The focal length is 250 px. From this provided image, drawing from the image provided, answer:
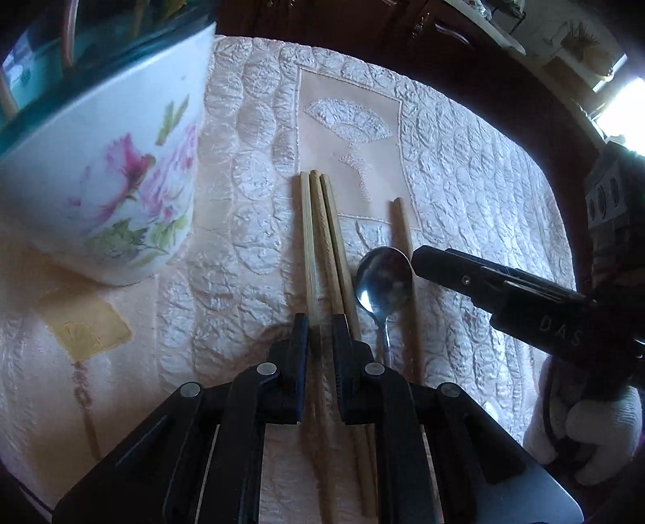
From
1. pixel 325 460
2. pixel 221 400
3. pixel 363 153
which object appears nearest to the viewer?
pixel 221 400

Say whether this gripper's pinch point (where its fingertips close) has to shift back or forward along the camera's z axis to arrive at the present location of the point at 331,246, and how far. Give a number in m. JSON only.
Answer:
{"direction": "forward", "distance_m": 0.020}

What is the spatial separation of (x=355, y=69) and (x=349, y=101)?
0.127 feet

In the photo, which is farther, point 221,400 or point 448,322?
point 448,322

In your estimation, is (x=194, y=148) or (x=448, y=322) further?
(x=448, y=322)

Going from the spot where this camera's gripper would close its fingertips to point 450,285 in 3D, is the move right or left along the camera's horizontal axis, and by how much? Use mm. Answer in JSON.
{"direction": "right", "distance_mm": 71}

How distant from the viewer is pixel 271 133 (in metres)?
0.17

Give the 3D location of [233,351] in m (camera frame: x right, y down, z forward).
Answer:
(-0.043, 0.043, 0.114)

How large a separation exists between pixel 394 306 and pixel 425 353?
42 millimetres

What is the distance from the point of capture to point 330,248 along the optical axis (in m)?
0.15

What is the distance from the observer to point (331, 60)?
167 millimetres

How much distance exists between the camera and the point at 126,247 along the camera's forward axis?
76 mm

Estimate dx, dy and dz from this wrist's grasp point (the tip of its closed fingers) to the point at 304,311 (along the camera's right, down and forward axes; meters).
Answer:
(-0.008, -0.009, 0.002)

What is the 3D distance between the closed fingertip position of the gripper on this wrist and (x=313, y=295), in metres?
0.02

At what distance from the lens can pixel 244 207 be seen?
14.5 cm

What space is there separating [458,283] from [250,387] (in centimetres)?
11.0

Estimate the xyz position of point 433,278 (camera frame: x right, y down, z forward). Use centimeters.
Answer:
(6.5, 0.8, 13.1)

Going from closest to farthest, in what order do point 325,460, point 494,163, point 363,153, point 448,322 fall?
point 325,460 → point 448,322 → point 363,153 → point 494,163

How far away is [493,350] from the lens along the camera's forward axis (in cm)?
16.6

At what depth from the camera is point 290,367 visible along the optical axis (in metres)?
0.08

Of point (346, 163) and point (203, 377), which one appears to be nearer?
point (203, 377)

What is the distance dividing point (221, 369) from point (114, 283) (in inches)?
2.88

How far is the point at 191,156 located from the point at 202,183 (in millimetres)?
63

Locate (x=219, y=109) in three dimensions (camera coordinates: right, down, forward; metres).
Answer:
(-0.075, -0.118, 0.152)

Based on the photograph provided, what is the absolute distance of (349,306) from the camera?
5.48 inches

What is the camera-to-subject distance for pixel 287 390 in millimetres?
75

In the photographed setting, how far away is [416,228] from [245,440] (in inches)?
7.09
